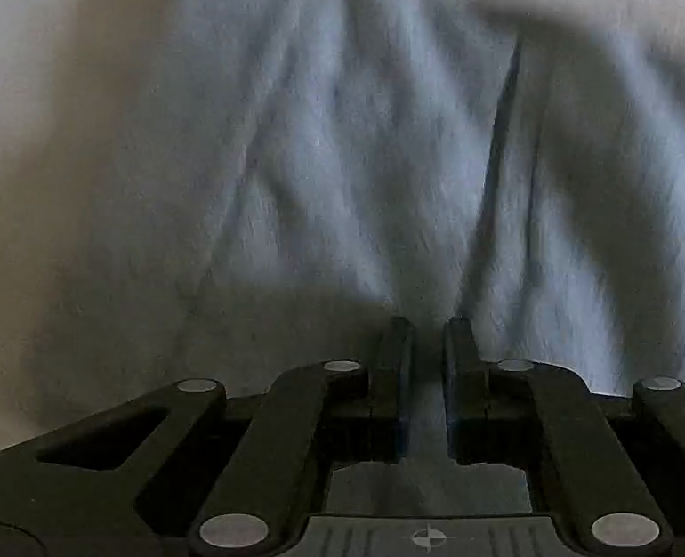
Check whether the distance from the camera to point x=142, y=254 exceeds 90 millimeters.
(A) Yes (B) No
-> (A)
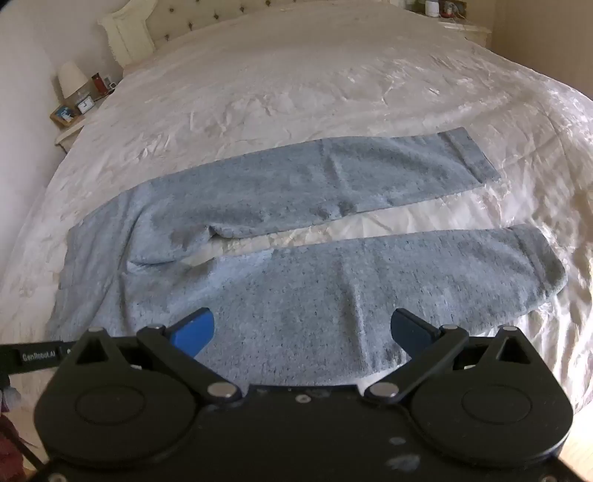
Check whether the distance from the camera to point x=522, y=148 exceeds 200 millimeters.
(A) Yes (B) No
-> (A)
